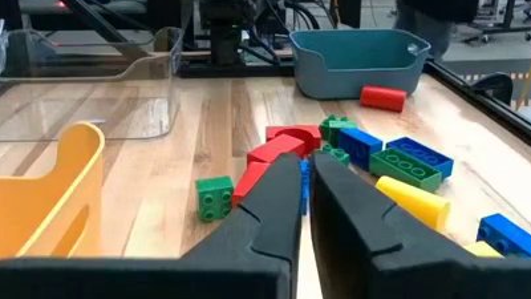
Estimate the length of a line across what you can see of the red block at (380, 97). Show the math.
Real size ≈ 6.1 cm
Opposite edges: (361, 93), (404, 102)
Apparent size = √((404 - 361)² + (102 - 93)²) = 44 px
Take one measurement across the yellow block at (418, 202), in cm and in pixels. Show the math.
Real size ≈ 6.4 cm
Opposite edges: (377, 182), (447, 217)
Apparent size = √((447 - 377)² + (217 - 182)²) = 78 px
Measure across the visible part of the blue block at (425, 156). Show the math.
Real size ≈ 6.7 cm
Opposite edges: (395, 140), (452, 171)
Apparent size = √((452 - 395)² + (171 - 140)²) = 65 px
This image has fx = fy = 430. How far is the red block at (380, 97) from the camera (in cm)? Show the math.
Distance = focal length · real size / apparent size = 430 · 6.1 / 44 = 59.6 cm
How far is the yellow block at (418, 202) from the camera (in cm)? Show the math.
Distance = focal length · real size / apparent size = 430 · 6.4 / 78 = 35.3 cm
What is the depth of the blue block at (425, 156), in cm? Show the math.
Distance = focal length · real size / apparent size = 430 · 6.7 / 65 = 44.3 cm
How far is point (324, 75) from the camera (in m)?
0.641
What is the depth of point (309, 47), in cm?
76.2
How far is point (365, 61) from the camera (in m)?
0.776
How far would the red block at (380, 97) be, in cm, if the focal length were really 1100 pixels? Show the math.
Distance = focal length · real size / apparent size = 1100 · 6.1 / 44 = 152.5 cm
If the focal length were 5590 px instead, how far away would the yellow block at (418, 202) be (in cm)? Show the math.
Distance = focal length · real size / apparent size = 5590 · 6.4 / 78 = 458.7 cm
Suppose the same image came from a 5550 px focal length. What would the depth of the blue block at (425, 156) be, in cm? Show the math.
Distance = focal length · real size / apparent size = 5550 · 6.7 / 65 = 572.1 cm
